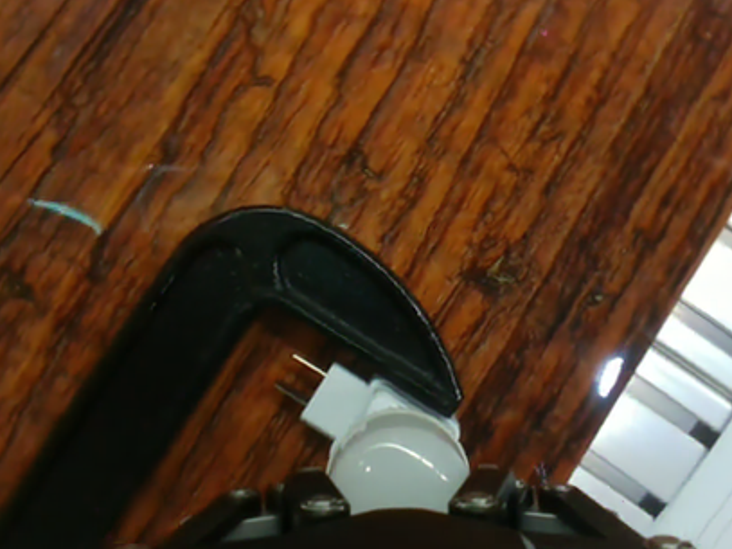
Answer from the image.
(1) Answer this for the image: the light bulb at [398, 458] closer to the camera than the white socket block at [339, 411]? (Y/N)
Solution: Y
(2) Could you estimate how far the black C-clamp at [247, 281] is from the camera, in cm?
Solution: Estimated at 34.9 centimetres.
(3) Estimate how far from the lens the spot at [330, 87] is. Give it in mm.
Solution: About 357 millimetres.
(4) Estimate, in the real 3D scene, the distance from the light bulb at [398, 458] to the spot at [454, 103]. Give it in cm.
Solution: About 18.1 centimetres, straight-line.
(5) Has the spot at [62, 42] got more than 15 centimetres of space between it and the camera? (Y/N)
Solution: Y
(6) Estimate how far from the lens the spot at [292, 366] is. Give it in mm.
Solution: The camera is 365 millimetres from the spot at [292, 366].
